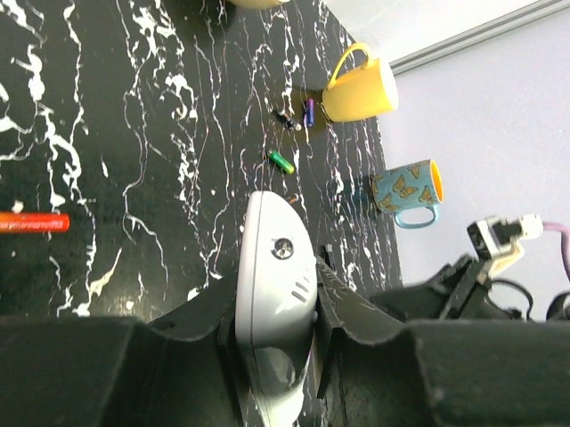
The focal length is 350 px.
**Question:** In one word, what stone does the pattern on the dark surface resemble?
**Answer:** Marble

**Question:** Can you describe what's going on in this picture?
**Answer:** A gripper with dark jaws and a rounded white part in the middle reaches over a black surface with white marble-like veins. A yellow mug and a blue mug with butterflies are near the surface's edge, and a red stick-like item and a few small colourful pieces are scattered about. On the right are a pale wall or floor area and some black equipment with a cable.

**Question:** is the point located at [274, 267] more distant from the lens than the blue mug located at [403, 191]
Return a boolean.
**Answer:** False

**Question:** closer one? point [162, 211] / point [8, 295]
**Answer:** Point [8, 295]

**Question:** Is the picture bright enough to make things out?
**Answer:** Yes, it's well lit

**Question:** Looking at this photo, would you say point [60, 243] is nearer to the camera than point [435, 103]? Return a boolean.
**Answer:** True

